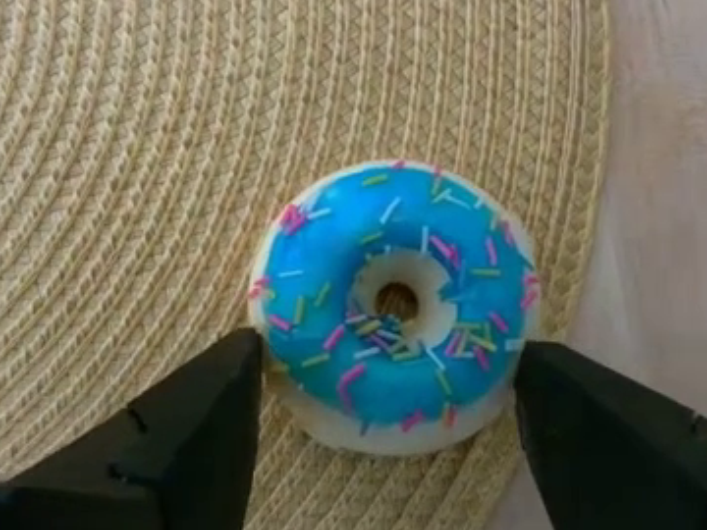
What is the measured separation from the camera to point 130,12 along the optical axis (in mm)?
121

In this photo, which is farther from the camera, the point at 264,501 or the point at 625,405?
the point at 264,501

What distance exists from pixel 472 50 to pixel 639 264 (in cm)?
5.2

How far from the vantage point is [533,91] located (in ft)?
0.405

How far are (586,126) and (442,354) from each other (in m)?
0.057

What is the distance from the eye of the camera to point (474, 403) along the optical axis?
99mm

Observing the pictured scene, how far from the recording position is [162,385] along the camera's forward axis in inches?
3.17

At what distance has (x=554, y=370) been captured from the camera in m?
0.091

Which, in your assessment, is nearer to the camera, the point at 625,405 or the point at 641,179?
the point at 625,405

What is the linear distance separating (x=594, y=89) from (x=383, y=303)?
6.1 cm

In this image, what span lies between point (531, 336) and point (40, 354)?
0.086 metres

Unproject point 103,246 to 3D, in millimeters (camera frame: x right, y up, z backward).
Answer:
(-46, 3, -115)

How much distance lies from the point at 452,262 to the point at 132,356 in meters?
0.059

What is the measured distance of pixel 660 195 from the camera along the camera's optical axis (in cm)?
12.5

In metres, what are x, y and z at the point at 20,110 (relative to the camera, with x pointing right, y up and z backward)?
(-0.063, 0.029, -0.117)

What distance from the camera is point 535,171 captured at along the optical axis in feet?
0.398

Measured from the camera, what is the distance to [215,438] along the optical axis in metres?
0.076

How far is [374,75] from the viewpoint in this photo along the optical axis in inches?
4.80

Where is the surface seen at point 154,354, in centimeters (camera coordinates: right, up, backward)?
(-3.6, -1.6, -11.4)

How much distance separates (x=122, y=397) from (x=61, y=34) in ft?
0.232
